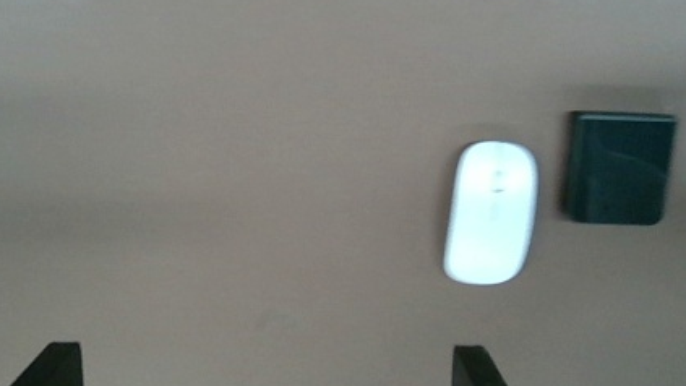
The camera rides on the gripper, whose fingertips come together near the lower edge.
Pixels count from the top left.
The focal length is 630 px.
Give me the side offset to the white mouse at <493, 192>, measured from the fingertips.
Options: 14.7 centimetres to the left | 14.7 centimetres to the right
-> 14.7 centimetres to the right
Quick one: depth of the white mouse at <493, 192>?
Options: 87.9 centimetres | 24.2 centimetres | 46.1 centimetres
-> 46.1 centimetres
